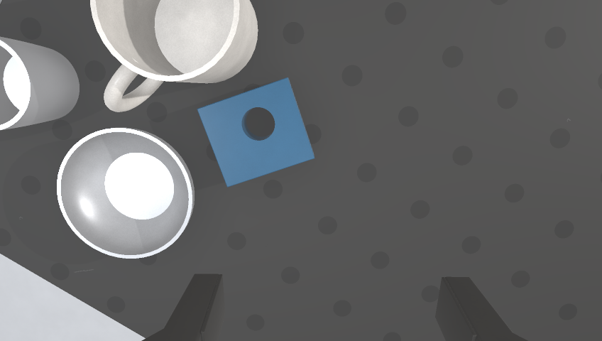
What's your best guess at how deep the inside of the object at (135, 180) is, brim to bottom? roughly 1 inch
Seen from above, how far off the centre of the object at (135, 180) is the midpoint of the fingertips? roughly 6 inches
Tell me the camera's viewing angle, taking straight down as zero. roughly 12 degrees
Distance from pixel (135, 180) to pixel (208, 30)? roughly 5 inches
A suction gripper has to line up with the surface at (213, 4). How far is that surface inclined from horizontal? roughly 0 degrees
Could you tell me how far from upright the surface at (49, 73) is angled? roughly 2 degrees
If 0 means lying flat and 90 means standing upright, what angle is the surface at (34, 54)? roughly 88 degrees
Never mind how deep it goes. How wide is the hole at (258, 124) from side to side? roughly 1 inch
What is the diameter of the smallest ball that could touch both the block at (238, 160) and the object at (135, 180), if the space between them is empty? roughly 1 inch
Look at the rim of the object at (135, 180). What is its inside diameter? roughly 4 inches
